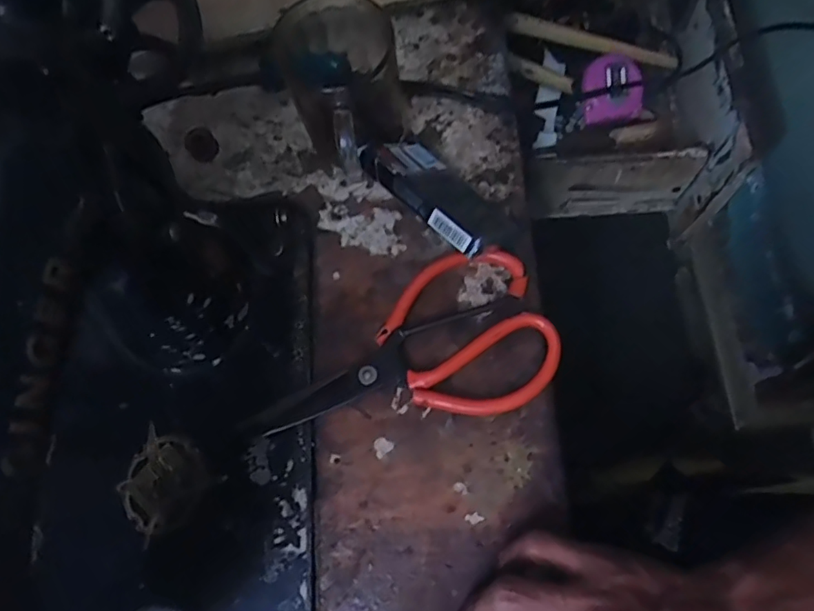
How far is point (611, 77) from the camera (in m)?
0.475
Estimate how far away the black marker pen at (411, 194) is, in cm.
33.5
